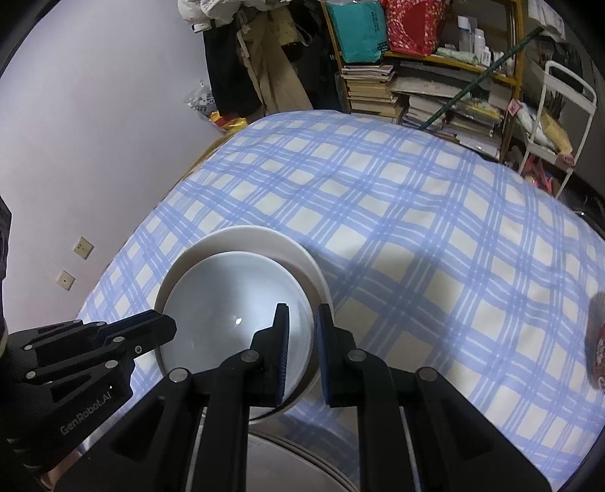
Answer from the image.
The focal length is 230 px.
1. Tell me: the spot at pixel (179, 186) or the spot at pixel (465, 368), which is nearer the camera? Tell me briefly.
The closer one is the spot at pixel (465, 368).
2. Tell me: the spot at pixel (290, 69) or the spot at pixel (484, 351), which is nearer the camera? Tell me briefly.
The closer one is the spot at pixel (484, 351).
3. Tell me: the spot at pixel (140, 153) or the spot at pixel (200, 197), which is nearer the camera? Tell me briefly.
The closer one is the spot at pixel (200, 197).
4. Determine the distance from the spot at pixel (465, 368) to the spot at pixel (373, 309). Tell me briefly.
My estimate is 9.1 cm.
5. Measure the straight-line distance from the spot at pixel (140, 153) to the spot at pixel (179, 186). Tell me briefly.
75.4 cm or so.
6. How far does the spot at pixel (373, 309) lie from the point of view of this shot? Tell me briefly.
Roughly 16.8 cm from the viewpoint.
